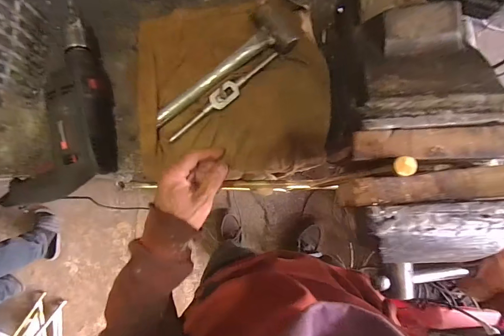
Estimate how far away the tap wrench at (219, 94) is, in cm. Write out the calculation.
Edge pixels: (168, 140), (277, 52)
Actual span across the view ≈ 21.4 cm
Apparent span = √((277 - 168)² + (140 - 52)²) = 140 px
Focal length ≈ 300 px
Distance = focal length × actual span / apparent span = 300 × 21.4 / 140 = 45.9 cm
